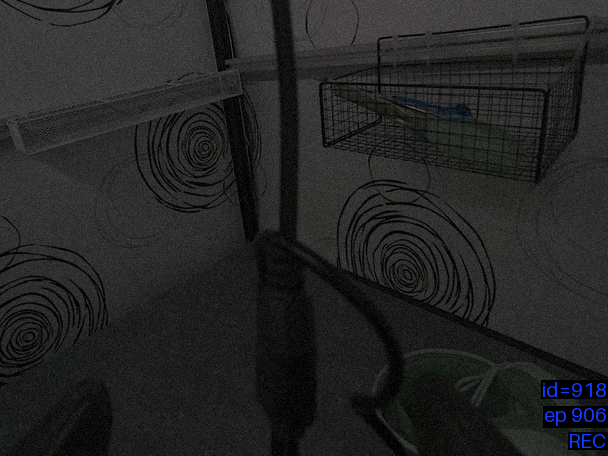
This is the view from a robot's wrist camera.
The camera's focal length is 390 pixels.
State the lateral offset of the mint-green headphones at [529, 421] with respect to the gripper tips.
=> Right by 260 mm
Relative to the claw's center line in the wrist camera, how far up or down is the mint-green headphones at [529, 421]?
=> Down by 278 mm
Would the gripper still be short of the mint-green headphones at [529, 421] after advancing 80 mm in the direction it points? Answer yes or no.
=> Yes
